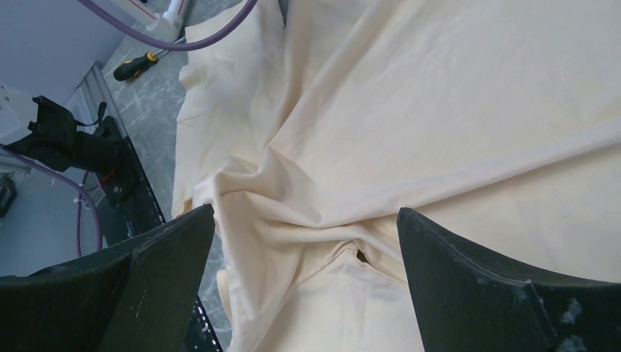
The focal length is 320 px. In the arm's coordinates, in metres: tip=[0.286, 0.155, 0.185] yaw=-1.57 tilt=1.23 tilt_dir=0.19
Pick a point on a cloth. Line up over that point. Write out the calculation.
Cloth: at (434, 106)
Where the gripper would land: (400, 245)
Error right in the image: about 0.045 m
Error up in the image: about 0.131 m
Image right, in the arm's axes = (cos(yaw), sin(yaw)) = (cos(-1.57), sin(-1.57)) = (0.001, -1.000)
Image up, in the arm's axes = (-sin(yaw), cos(yaw)) = (1.000, 0.001)
Move = error right * image right + error up * image up = 0.045 * (0.001, -1.000) + 0.131 * (1.000, 0.001) = (0.131, -0.045) m
Goal = tip + move = (0.286, 0.155) + (0.131, -0.045) = (0.417, 0.110) m
Distance to move = sqrt(0.131^2 + (-0.045)^2) = 0.139 m
Lined up before moving (within 0.02 m)? 0.139 >= 0.02, so no
